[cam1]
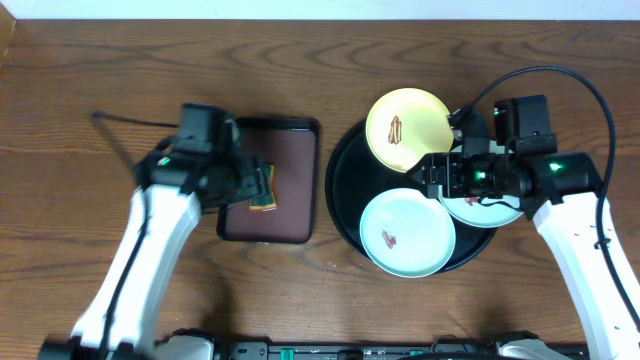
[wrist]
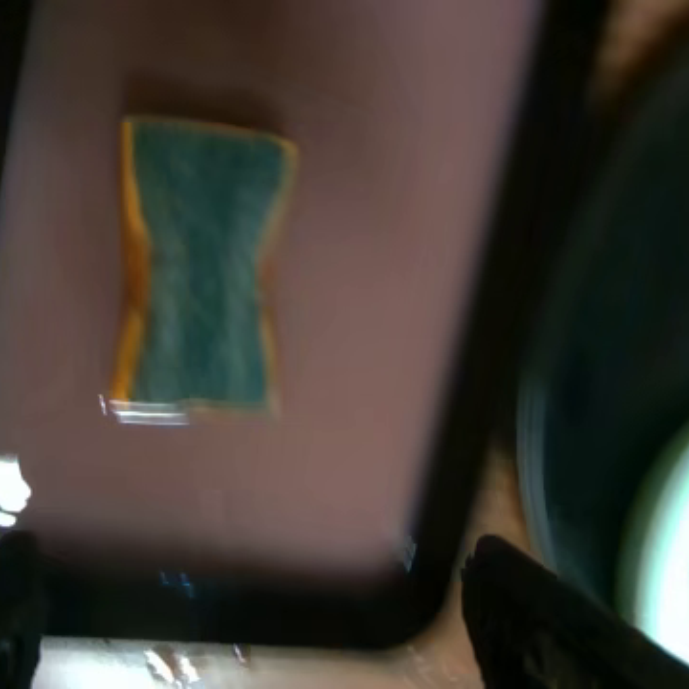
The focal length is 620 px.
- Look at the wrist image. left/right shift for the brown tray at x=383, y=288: 0.05 m to the right
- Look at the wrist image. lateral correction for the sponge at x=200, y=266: left
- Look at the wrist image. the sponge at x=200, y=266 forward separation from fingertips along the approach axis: 0.11 m
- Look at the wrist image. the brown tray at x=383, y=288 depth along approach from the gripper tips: 0.15 m
